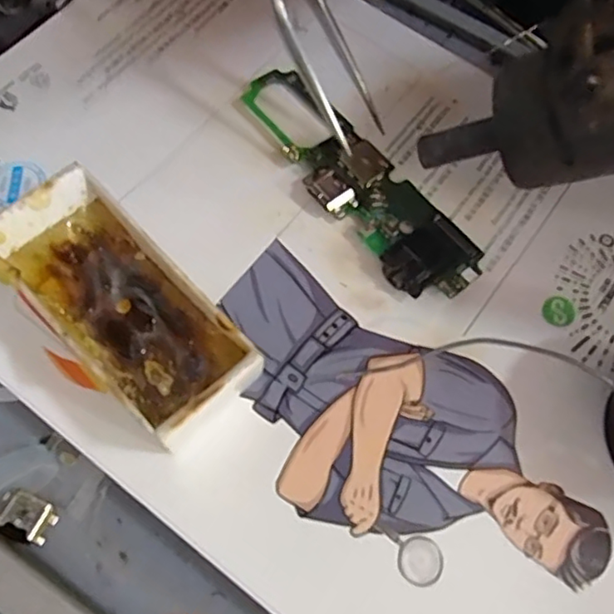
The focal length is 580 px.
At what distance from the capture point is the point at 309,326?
0.11 metres

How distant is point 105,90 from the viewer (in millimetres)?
132

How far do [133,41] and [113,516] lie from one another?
106 millimetres

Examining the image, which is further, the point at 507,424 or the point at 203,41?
the point at 203,41

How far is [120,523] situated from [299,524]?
34mm

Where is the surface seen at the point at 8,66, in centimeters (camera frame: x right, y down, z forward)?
(-6.8, -5.5, 13.3)

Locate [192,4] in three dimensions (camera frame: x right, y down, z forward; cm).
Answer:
(-2.8, -7.3, 14.3)

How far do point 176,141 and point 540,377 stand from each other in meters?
0.09

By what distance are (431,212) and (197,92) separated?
60 millimetres

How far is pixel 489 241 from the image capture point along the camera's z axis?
11.9 centimetres

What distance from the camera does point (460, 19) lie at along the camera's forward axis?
15.2cm

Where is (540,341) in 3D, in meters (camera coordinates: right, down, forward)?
(0.045, 0.007, 0.111)

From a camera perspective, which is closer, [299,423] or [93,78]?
[299,423]

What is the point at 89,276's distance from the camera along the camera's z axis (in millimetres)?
102

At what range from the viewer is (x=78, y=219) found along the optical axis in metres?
0.10

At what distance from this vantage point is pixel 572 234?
120mm

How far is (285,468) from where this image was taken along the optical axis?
0.10 meters

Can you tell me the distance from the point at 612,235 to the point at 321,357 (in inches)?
2.58

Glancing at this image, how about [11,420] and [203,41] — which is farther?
[203,41]

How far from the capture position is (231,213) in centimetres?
12.1

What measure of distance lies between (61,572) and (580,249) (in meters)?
0.12
